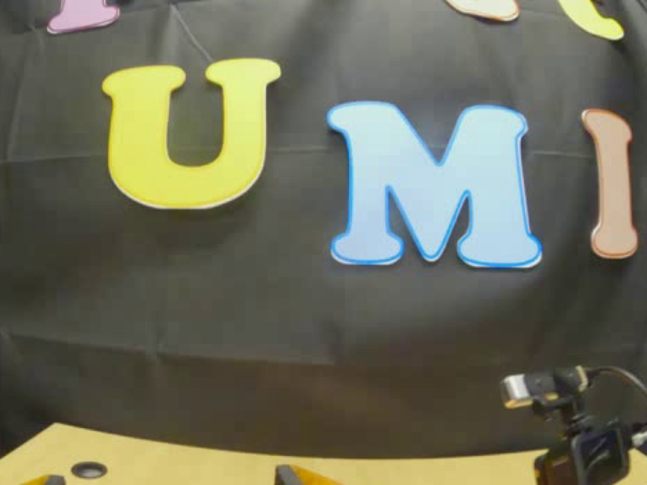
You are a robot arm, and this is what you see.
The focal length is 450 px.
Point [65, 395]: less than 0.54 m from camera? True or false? false
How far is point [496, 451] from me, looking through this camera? 750 mm
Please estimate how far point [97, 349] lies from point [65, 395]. 135 mm
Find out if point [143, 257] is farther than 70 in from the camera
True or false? false
